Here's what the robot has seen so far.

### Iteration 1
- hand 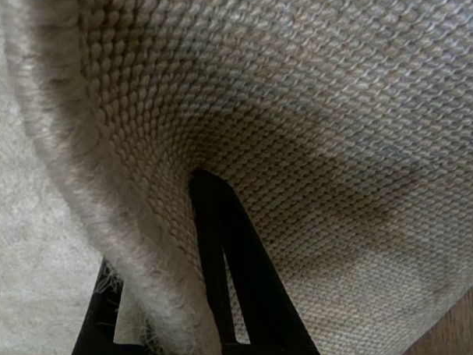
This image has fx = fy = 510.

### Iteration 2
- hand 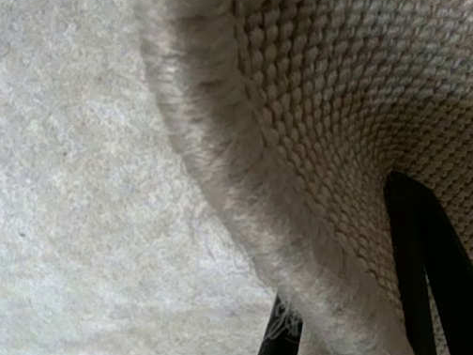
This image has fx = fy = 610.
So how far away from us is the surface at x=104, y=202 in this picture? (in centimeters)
39
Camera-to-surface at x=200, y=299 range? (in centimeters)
45
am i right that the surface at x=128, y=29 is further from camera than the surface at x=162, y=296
no
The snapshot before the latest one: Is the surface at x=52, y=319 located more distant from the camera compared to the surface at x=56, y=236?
yes
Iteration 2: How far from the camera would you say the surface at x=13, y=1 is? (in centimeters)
30
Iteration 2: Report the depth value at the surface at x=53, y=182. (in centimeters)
40
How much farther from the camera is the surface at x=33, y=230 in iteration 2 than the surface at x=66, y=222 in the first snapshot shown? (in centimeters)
10
